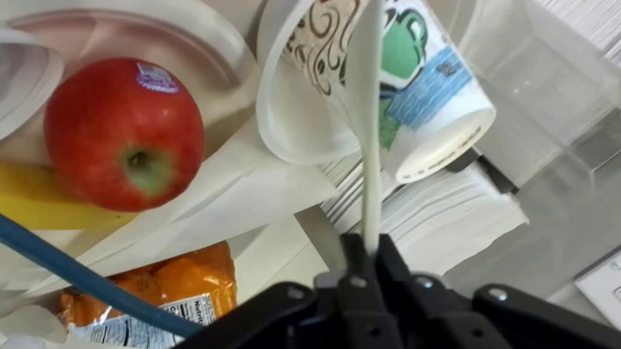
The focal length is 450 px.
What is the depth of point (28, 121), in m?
0.23
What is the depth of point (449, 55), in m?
0.22
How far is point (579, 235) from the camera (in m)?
0.41
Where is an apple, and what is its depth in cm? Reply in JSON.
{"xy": [123, 120], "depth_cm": 19.4}
